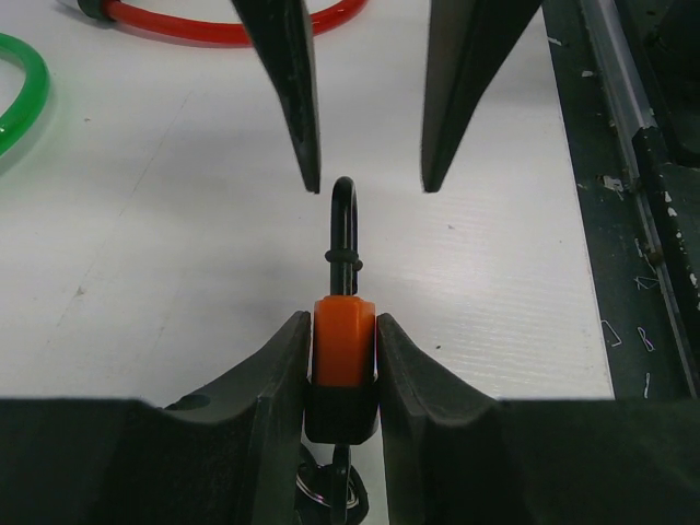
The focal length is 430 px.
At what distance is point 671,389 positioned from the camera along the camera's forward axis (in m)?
0.186

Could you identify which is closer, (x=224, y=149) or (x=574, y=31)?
(x=224, y=149)

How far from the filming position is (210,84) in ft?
0.921

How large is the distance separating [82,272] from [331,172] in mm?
135

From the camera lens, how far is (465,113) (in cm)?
11.6

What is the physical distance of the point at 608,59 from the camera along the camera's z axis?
0.309 metres

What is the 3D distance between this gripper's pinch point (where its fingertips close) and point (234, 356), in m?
0.058

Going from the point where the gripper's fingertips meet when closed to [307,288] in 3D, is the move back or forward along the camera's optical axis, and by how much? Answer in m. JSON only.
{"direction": "forward", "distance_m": 0.047}

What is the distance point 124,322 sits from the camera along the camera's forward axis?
188 millimetres

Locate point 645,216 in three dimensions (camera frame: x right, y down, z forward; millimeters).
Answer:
(165, -30, 237)

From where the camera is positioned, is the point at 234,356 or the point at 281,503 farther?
the point at 234,356

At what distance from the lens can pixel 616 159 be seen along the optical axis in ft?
0.875

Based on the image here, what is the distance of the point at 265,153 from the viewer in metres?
0.245

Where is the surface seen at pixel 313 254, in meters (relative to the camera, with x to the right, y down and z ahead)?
(-0.019, -0.007, 0.207)

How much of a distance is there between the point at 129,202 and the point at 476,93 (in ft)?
0.624

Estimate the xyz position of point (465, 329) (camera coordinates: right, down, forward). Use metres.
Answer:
(0.049, 0.027, 0.186)

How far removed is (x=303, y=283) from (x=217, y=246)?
0.161 feet

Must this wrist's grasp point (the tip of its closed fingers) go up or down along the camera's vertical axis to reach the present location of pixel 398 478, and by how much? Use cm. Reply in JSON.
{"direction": "down", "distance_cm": 1.9}

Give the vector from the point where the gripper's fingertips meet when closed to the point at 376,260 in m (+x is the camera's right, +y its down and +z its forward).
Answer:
(0.015, -0.022, 0.056)

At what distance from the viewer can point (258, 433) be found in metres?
0.060

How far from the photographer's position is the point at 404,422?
0.070m

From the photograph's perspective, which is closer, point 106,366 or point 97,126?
point 106,366

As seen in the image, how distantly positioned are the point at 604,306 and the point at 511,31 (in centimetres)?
16.1

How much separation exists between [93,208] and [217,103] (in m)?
0.101

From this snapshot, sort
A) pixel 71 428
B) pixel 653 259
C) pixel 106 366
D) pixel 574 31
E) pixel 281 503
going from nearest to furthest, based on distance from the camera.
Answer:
pixel 71 428, pixel 281 503, pixel 106 366, pixel 653 259, pixel 574 31

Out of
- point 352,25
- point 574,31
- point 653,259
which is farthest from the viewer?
point 574,31

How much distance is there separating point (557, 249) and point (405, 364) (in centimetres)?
14.7
